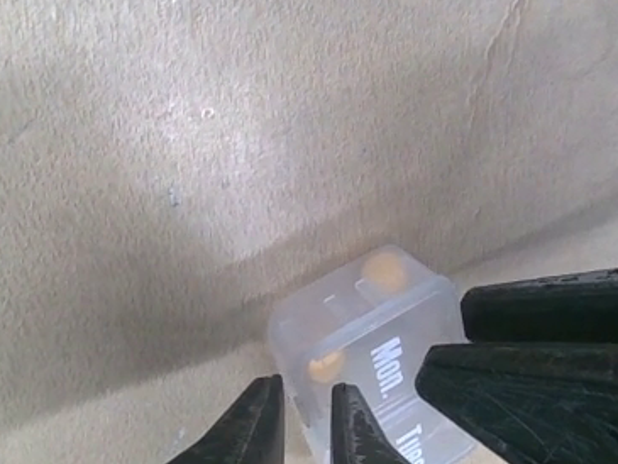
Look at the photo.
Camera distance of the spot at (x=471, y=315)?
6.5 in
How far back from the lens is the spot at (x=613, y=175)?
7.8 in
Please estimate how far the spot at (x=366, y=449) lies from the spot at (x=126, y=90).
2.9 in
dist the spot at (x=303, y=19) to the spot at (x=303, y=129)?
0.8 in
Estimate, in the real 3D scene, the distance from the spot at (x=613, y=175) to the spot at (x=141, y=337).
5.2 in
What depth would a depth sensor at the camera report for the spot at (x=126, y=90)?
5.0 in
